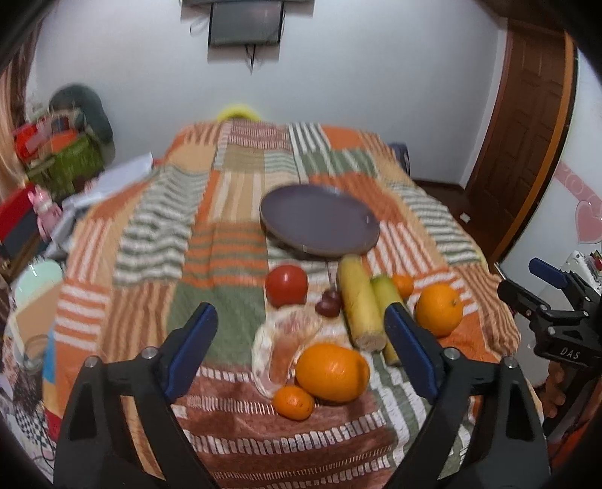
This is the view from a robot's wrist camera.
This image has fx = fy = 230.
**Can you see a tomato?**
yes

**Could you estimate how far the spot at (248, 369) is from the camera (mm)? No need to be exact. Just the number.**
189

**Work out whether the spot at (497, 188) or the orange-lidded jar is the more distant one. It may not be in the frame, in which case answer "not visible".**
not visible

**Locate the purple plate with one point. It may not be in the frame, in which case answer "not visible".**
(320, 218)

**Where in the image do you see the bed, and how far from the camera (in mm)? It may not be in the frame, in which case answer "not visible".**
(232, 319), 227mm

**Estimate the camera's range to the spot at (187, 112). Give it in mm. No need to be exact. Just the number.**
1108

